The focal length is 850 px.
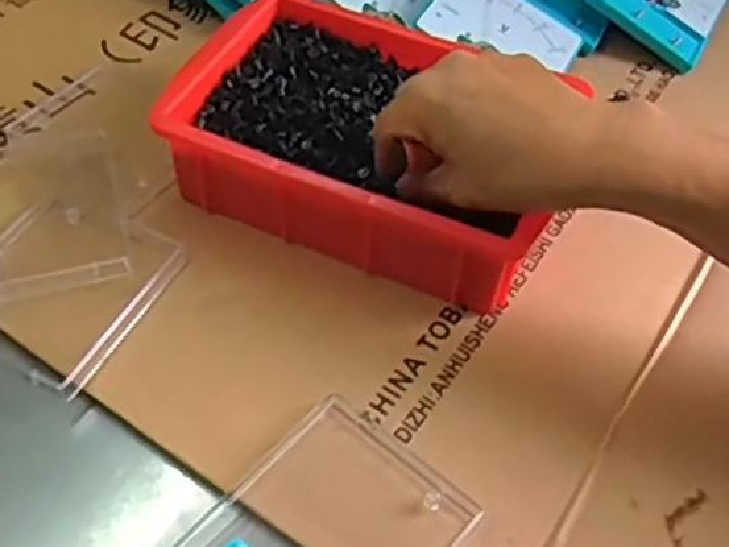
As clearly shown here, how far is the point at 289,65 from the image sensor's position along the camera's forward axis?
0.47 metres

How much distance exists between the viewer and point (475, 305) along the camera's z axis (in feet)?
1.39

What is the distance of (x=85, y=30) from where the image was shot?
548 mm

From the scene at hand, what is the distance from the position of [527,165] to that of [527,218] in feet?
0.10

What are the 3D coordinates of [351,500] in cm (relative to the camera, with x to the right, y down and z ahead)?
(-0.6, 9.4, 36.1)

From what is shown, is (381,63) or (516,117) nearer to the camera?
(516,117)

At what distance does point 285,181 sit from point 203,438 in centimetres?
12.4

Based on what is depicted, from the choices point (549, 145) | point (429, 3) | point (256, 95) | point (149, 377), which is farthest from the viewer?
point (429, 3)

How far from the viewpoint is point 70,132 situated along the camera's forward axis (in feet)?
1.53

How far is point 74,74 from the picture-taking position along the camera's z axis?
520mm

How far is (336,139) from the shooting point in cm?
44.8

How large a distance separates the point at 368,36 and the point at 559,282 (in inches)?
6.92

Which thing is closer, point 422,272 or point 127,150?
point 422,272

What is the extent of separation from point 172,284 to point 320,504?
13.0 cm

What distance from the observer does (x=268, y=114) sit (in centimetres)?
45.0

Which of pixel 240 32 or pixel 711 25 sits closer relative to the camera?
pixel 240 32

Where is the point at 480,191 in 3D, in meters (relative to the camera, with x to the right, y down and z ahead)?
(0.051, -0.036, 0.371)

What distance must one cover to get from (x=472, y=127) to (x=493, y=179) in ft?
0.08

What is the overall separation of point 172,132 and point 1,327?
122mm

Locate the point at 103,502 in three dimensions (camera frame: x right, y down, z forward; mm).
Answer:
(-111, 97, 366)

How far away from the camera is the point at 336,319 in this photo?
41.5 cm

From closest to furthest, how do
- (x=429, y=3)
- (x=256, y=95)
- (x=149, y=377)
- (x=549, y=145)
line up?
(x=549, y=145) < (x=149, y=377) < (x=256, y=95) < (x=429, y=3)

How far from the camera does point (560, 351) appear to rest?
42.4 cm
